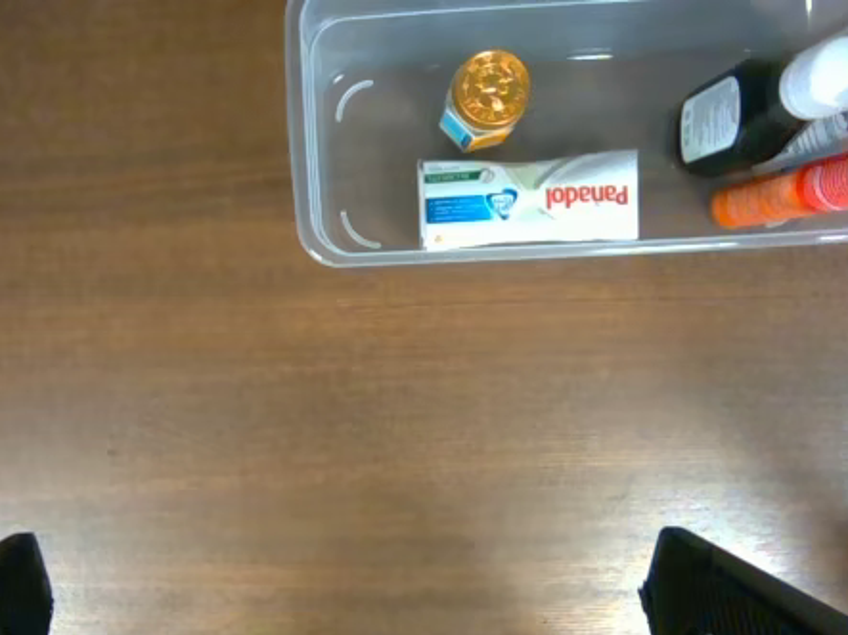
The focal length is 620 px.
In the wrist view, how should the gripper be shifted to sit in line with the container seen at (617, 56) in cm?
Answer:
right 15.7 cm, up 6.5 cm
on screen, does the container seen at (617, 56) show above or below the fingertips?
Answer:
above
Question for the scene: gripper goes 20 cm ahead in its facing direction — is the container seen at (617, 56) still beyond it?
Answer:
yes
